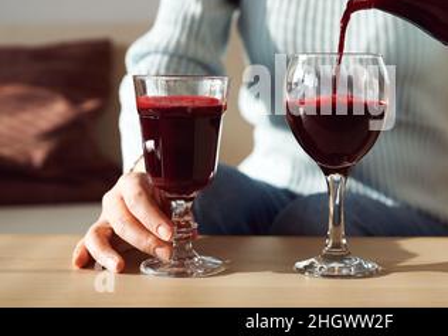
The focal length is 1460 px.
Prompt: How long is the wine glass at (x=336, y=136), as best you can tell in millimeters? Just the number.
Response: 178

Prompt: Camera-to-wine glass at (x=336, y=136) range in millimeters? Just the number.
Response: 1172

